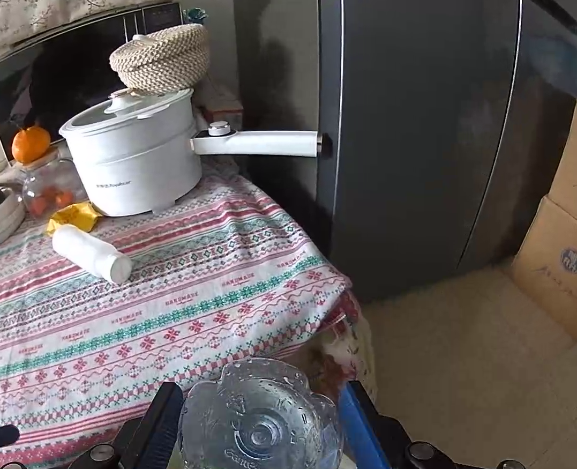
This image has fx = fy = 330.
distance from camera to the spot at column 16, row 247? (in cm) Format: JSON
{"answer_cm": 48.0}
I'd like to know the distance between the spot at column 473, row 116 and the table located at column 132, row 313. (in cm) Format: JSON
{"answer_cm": 66.4}
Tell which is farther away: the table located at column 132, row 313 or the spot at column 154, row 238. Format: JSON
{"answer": "spot at column 154, row 238"}
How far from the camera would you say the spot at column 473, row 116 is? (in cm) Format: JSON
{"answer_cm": 54.3}
